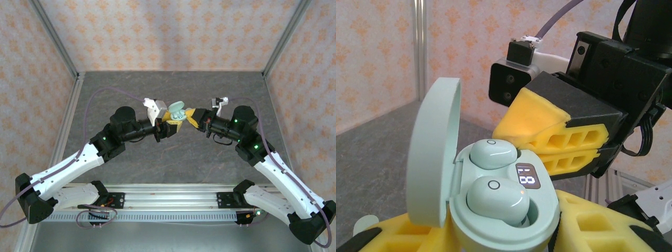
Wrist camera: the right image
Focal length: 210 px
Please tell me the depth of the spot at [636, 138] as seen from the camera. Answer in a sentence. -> From where the picture was taken, the spot at [636, 138] is about 0.623 m away.
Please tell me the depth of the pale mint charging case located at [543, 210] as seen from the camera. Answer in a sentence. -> From where the picture was taken, the pale mint charging case located at [543, 210] is about 0.068 m away.
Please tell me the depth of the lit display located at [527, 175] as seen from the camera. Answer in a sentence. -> From where the picture was taken, the lit display located at [527, 175] is about 0.084 m away.
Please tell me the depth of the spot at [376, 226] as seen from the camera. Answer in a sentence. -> From where the picture was taken, the spot at [376, 226] is about 0.064 m away.
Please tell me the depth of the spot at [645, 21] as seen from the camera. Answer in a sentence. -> From where the picture was taken, the spot at [645, 21] is about 0.164 m away.
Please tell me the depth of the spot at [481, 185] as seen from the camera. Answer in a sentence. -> From where the picture was taken, the spot at [481, 185] is about 0.067 m away.
